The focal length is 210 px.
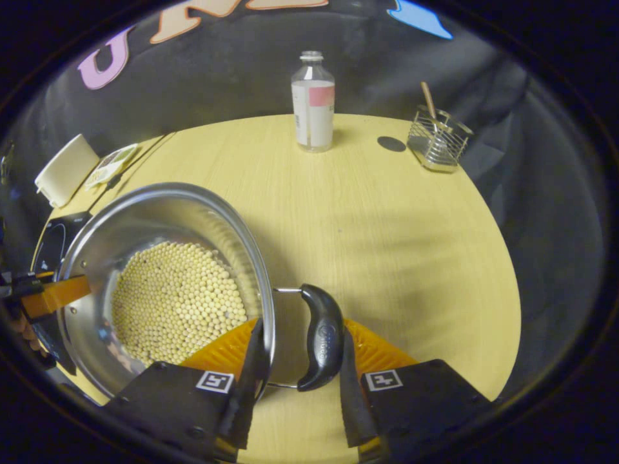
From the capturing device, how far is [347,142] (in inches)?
13.64

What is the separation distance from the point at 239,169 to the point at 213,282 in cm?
21.0

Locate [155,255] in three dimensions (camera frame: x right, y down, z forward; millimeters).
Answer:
(-189, 32, 202)

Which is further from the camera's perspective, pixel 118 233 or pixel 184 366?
pixel 118 233

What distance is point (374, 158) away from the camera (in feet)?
1.054

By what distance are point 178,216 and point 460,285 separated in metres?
0.332

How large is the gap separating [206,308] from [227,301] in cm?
2.4

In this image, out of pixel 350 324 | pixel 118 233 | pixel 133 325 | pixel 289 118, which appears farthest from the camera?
pixel 289 118

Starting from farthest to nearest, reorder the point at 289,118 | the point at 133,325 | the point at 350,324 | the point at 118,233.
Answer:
the point at 289,118
the point at 118,233
the point at 133,325
the point at 350,324

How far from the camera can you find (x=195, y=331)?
15.8 cm

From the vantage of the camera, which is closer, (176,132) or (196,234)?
(196,234)

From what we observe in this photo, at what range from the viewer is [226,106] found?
38.0 centimetres

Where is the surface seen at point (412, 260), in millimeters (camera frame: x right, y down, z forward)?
(119, 36, 215)

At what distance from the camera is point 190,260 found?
203mm

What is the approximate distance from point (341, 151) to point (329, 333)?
318 millimetres

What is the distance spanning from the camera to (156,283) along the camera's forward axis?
0.615 ft

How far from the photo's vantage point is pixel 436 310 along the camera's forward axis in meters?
0.179

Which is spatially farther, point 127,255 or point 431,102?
point 431,102

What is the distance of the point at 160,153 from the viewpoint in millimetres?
357

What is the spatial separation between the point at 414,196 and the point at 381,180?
0.056 m

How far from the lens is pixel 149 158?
0.350 m

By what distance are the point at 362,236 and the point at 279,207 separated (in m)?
0.110

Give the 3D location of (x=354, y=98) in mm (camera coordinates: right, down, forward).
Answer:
(111, -351, 381)
